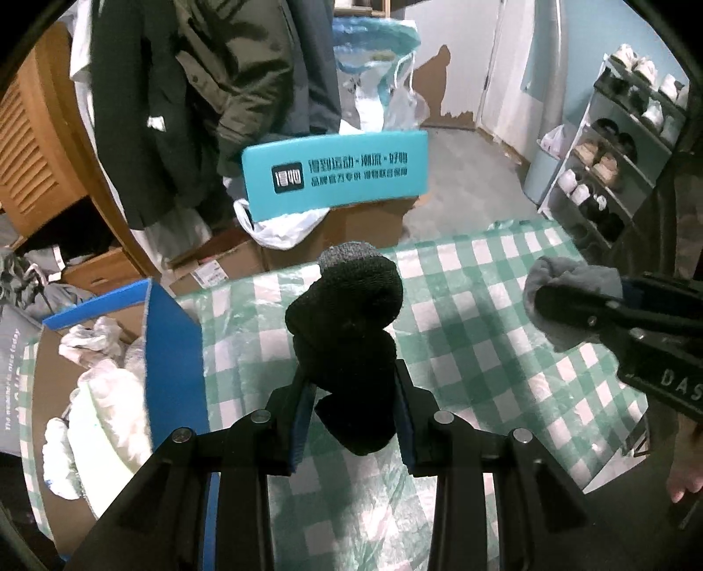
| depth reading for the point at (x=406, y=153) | 44 cm |
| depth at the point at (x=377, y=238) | 63 cm |
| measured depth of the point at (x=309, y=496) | 20 cm |
